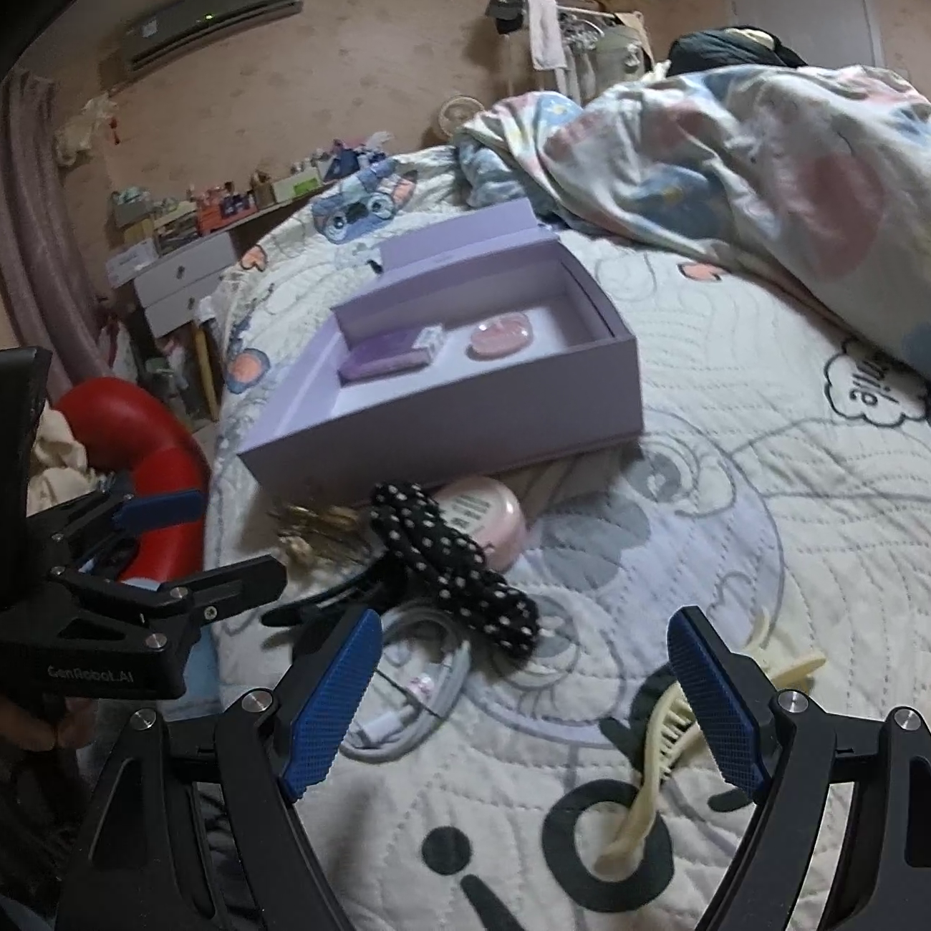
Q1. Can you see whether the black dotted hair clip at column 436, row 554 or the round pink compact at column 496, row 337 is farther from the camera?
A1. the round pink compact

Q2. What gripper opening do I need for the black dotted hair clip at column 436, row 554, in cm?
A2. approximately 2.8 cm

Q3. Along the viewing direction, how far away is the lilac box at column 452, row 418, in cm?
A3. approximately 20.9 cm

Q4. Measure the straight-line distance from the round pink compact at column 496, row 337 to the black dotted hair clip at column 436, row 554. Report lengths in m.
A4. approximately 0.208 m

